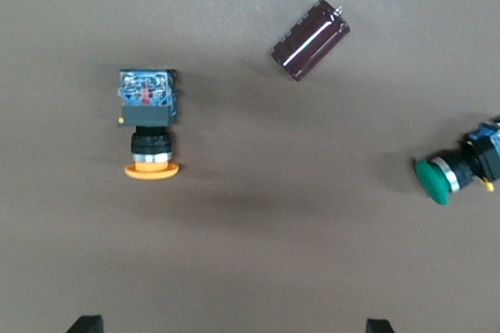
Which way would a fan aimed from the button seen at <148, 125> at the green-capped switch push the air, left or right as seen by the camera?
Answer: right
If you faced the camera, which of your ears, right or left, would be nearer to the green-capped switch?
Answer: left
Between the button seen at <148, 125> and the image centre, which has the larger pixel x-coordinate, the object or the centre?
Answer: the centre
